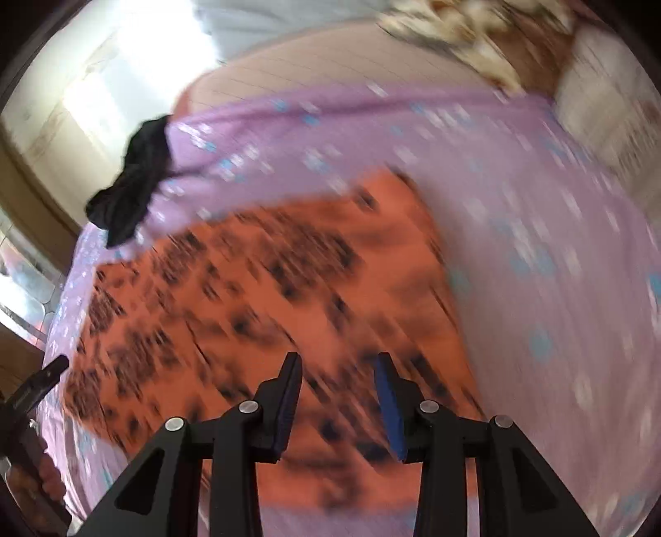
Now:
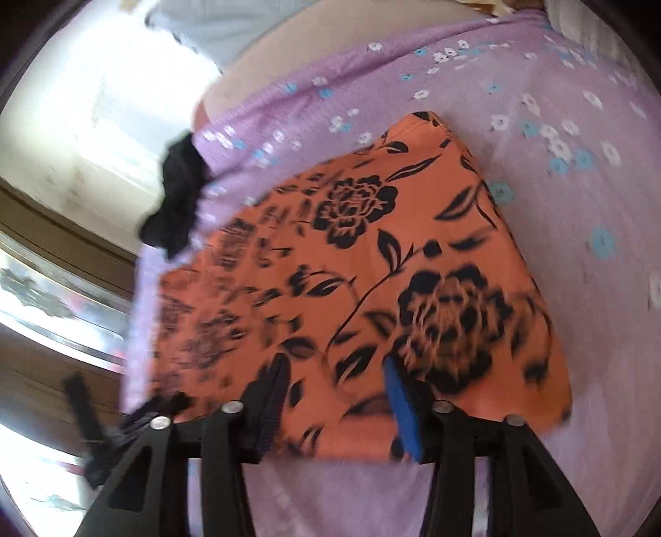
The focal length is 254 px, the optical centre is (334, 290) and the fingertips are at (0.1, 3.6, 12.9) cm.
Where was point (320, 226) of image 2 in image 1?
[274, 272]
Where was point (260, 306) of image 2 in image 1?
[198, 338]
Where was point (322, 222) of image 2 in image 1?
[277, 268]
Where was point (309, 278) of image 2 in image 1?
[253, 325]
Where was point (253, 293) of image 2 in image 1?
[193, 322]
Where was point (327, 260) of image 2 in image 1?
[275, 311]
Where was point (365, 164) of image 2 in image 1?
[332, 216]
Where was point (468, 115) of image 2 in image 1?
[445, 190]
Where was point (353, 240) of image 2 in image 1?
[306, 298]
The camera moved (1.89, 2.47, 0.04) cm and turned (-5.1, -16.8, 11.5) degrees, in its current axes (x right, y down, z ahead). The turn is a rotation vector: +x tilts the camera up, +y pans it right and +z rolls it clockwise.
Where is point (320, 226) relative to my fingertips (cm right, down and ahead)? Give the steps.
Same point in image 1: (274, 272)
Lens distortion: small
Without the rotation = (274, 272) rotated by (5.1, 16.8, -11.5) degrees = (344, 255)
Disparity in y = 255 - 226 = 29 px
Pixels from centre = 255 - 290 = -35 px
Depth = (focal length * move down - pixels from centre * move ahead) / disparity = (254 * 2.47 - (-35) * 0.04) / 29 = (627.38 - (-1.4)) / 29 = 628.78 / 29 = 21.7 cm
Right of the camera = (x - centre x) * depth / focal length = (320 - 334) * 21.7 / 254 = -1.2 cm
Down from the camera = (y - centre y) * depth / focal length = (226 - 290) * 21.7 / 254 = -5.5 cm
Offset = (right, down, depth) - fingertips = (-1.2, -5.5, 21.7) - (0.1, 3.6, 12.9) = (-1.3, -9.1, 8.8) cm
Would the fingertips close on that exact spot? no
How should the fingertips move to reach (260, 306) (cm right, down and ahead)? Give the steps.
Same point in image 1: (198, 338)
Lens distortion: too large to triangulate
Estimated depth: about 21.7 cm
Right of the camera: about -6.6 cm
Down from the camera: about 1.4 cm
Offset = (right, down, depth) - fingertips = (-6.6, 1.4, 21.7) - (0.1, 3.6, 12.9) = (-6.7, -2.2, 8.8) cm
Would the fingertips close on that exact spot? no
